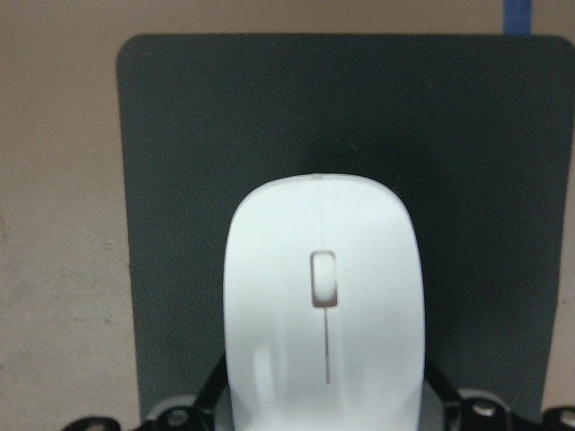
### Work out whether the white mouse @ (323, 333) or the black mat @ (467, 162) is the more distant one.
The black mat

